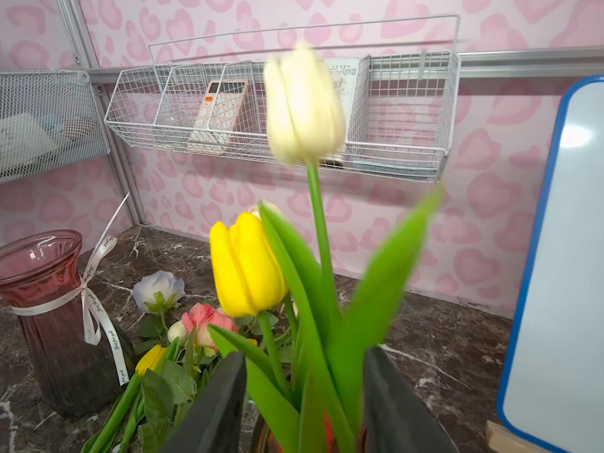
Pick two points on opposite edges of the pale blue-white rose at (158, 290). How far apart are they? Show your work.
Physical size ≈ 6.6 cm
Edges: (152, 274), (166, 309)
Size in the image = √((166 − 152)² + (309 − 274)²) = 38 px
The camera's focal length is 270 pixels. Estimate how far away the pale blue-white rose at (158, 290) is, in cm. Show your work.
Distance from the camera = focal length × physical size ÷ size in the image = 270 × 6.6 ÷ 38 = 46.9 cm
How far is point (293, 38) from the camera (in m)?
0.484
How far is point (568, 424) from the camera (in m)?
0.240
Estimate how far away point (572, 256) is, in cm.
24.2
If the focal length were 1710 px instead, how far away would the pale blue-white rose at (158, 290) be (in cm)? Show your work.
Distance from the camera = focal length × physical size ÷ size in the image = 1710 × 6.6 ÷ 38 = 297.0 cm
